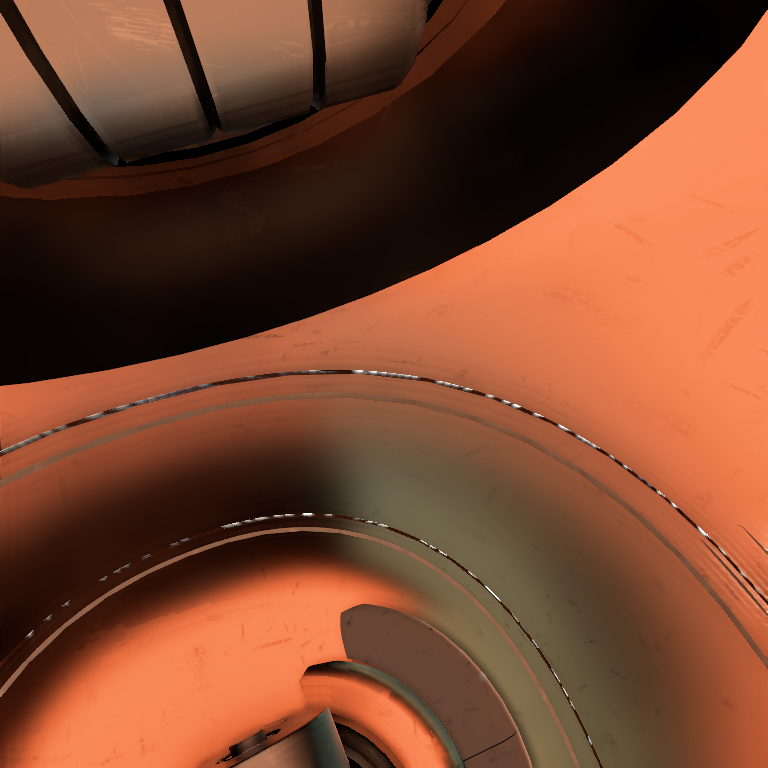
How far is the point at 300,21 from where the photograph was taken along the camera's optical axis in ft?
0.313

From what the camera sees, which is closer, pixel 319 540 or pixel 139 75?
pixel 139 75

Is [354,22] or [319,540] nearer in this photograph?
[354,22]

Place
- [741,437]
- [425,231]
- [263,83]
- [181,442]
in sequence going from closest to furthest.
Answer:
[263,83], [425,231], [741,437], [181,442]

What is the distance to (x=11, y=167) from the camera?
105 mm

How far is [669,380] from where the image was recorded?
0.619 ft

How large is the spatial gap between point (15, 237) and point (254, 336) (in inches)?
2.98

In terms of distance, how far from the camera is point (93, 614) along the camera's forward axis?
0.351 meters

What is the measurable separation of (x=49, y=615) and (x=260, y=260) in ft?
0.898

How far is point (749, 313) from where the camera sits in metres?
0.154

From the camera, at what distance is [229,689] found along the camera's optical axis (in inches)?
15.35

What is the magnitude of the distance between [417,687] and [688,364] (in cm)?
31.6

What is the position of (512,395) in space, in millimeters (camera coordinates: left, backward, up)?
(-50, -231, -4)

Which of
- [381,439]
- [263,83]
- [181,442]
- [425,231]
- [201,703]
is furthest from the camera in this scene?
[201,703]

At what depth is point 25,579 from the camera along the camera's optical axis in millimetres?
273

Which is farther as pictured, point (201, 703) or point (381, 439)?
point (201, 703)

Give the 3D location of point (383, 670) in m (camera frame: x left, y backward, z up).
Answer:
(0.000, -0.409, -0.198)

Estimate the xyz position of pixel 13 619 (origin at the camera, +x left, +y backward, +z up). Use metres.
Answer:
(0.183, -0.291, -0.116)

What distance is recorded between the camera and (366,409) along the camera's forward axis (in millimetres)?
259

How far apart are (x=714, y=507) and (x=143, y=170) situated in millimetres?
218

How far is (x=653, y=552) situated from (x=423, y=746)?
0.722 feet

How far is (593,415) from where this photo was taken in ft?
0.729

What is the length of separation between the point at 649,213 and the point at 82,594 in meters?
0.334
